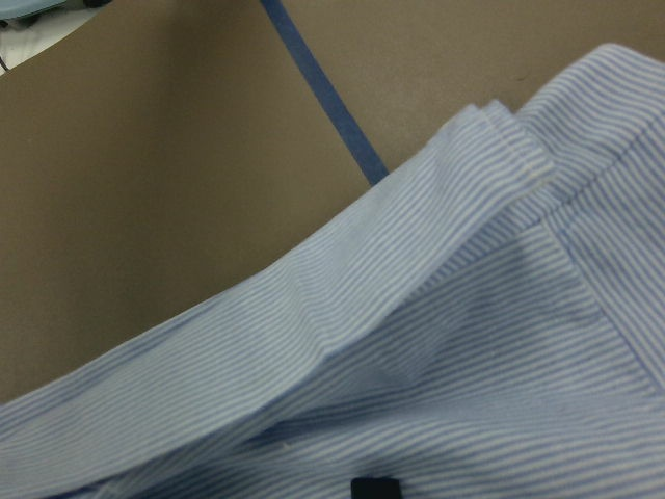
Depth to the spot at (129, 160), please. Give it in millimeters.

Approximately 258 mm.

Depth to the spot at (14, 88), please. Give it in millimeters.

Approximately 302 mm.

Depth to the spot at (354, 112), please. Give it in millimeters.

Approximately 235 mm.

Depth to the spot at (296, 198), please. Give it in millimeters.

Approximately 225 mm.

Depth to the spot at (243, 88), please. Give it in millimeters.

Approximately 257 mm.

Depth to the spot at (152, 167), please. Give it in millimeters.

Approximately 252 mm.

